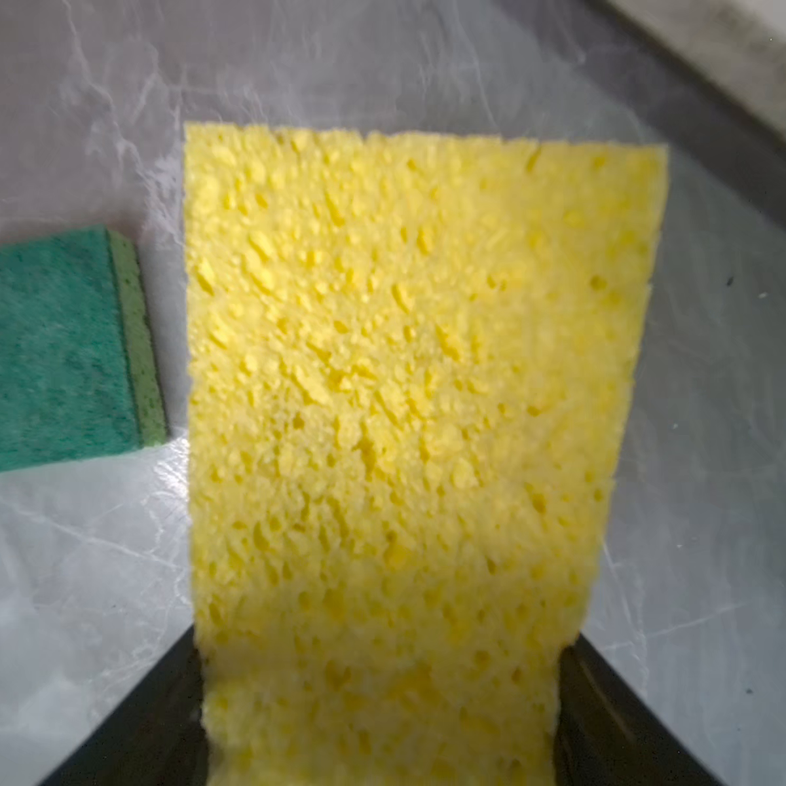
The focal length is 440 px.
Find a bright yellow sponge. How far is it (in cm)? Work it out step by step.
Pixel: (419, 290)
Opposite edges: (192, 453), (615, 465)
Size in the image = √((615 - 192)² + (465 - 453)²) = 423 px
Physical size ≈ 7.5 cm
Depth = focal length · physical size / size in the image = 440 · 7.5 / 423 = 7.8 cm
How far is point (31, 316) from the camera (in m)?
0.146
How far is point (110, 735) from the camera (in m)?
0.064
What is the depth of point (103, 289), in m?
0.144
